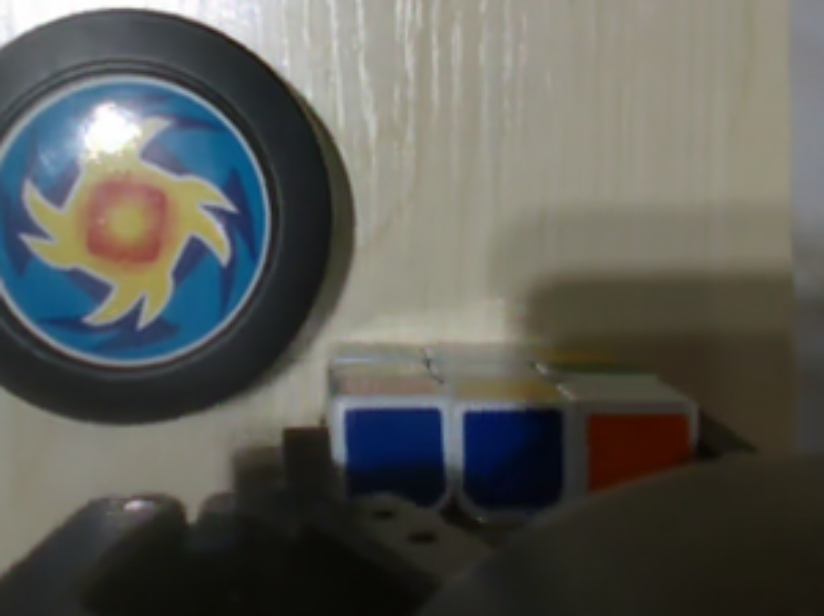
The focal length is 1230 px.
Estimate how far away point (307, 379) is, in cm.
24.3
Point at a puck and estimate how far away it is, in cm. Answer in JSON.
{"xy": [127, 220], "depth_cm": 21.2}
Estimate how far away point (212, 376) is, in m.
0.22
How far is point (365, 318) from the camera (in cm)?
24.3
